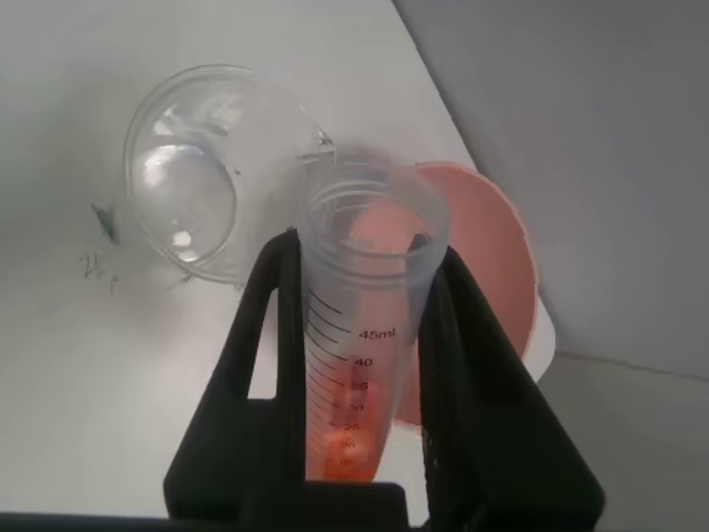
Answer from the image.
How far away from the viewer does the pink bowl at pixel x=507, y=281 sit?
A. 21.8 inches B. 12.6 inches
B
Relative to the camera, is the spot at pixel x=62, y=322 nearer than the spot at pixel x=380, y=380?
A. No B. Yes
A
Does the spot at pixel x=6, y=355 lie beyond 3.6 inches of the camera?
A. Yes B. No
A
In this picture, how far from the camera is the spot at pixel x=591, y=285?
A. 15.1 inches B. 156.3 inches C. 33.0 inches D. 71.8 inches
A
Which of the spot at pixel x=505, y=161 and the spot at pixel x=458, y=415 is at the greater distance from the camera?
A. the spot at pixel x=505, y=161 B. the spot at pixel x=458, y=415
A
